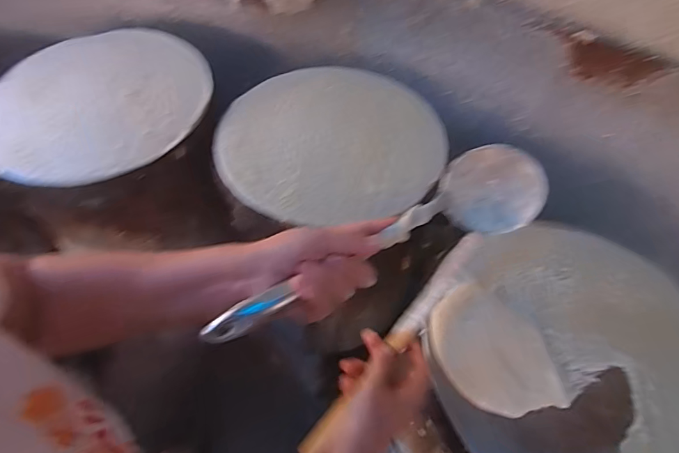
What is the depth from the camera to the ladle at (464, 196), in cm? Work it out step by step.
Edge pixels: (206, 326), (548, 191)
True size across the line of sight ≈ 32.4 cm
Apparent size = √((548 − 206)² + (326 − 191)²) = 368 px
Focal length ≈ 440 px
Depth = focal length × true size / apparent size = 440 × 32.4 / 368 = 38.7 cm
